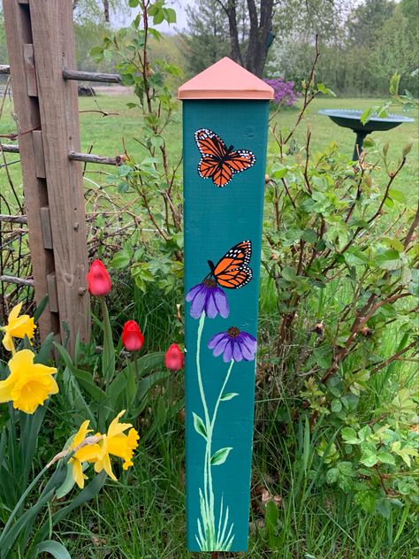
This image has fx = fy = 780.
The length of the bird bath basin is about 0.50 m.
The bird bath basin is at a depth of 4.16 m.
